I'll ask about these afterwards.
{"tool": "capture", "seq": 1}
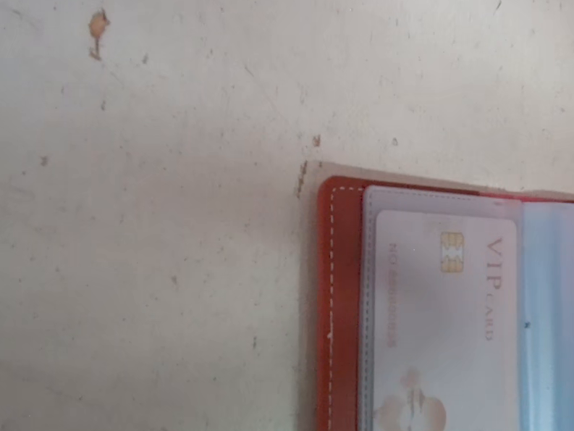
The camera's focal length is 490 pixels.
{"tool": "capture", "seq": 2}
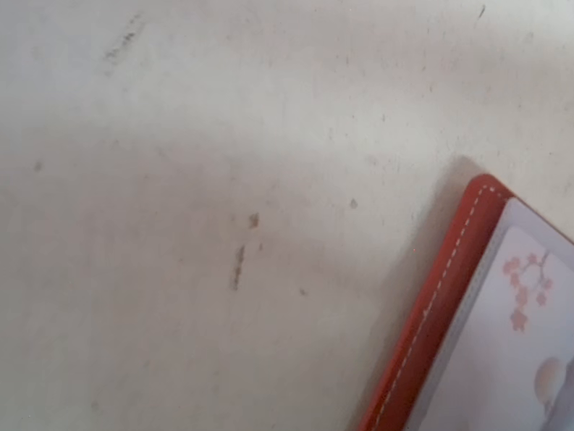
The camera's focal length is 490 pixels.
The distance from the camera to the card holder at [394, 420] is twelve centimetres.
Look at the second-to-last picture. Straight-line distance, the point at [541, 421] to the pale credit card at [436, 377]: five centimetres.
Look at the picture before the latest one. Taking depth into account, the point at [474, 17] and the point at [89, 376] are fifteen centimetres apart.
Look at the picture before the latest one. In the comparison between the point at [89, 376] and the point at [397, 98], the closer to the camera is the point at [89, 376].
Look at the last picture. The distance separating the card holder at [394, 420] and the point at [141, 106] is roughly nine centimetres.
